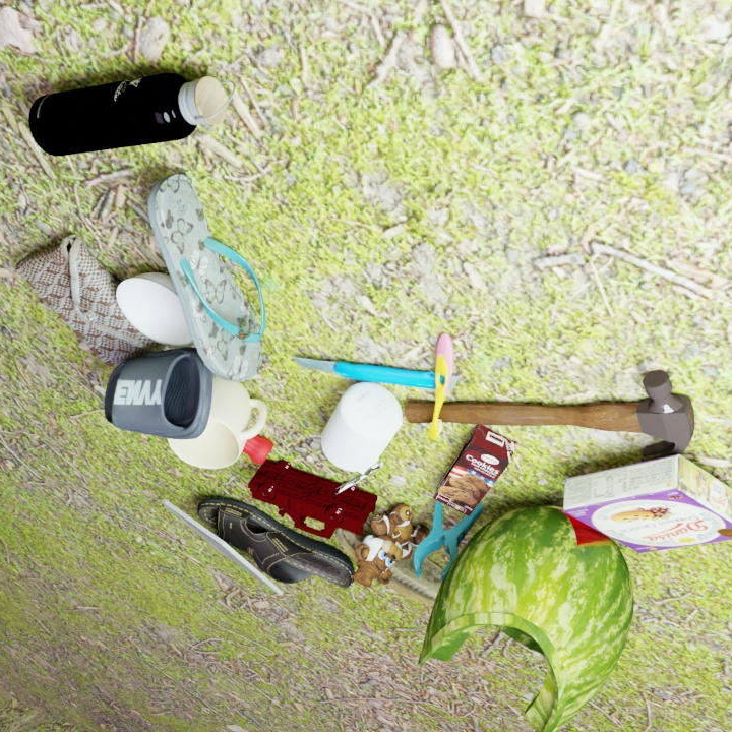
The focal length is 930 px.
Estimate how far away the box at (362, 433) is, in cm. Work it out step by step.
Opposite edges: (384, 387), (337, 467)
Physical span across the view ≈ 11.3 cm
Apparent span = √((384 − 337)² + (467 − 387)²) = 93 px
Distance = focal length × physical span / apparent span = 930 × 11.3 / 93 = 113.0 cm
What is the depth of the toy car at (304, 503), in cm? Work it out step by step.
Opposite edges: (251, 479), (365, 522)
Physical span across the view ≈ 16.9 cm
Apparent span = √((365 − 251)² + (522 − 479)²) = 122 px
Distance = focal length × physical span / apparent span = 930 × 16.9 / 122 = 128.8 cm
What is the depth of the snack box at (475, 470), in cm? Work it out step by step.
Opposite edges: (498, 433), (452, 508)
Physical span across the view ≈ 10.6 cm
Apparent span = √((498 − 452)² + (508 − 433)²) = 88 px
Distance = focal length × physical span / apparent span = 930 × 10.6 / 88 = 112.0 cm
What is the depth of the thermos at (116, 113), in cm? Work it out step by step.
Opposite edges: (29, 126), (229, 98)
Physical span across the view ≈ 19.2 cm
Apparent span = √((229 − 29)² + (126 − 98)²) = 202 px
Distance = focal length × physical span / apparent span = 930 × 19.2 / 202 = 88.4 cm
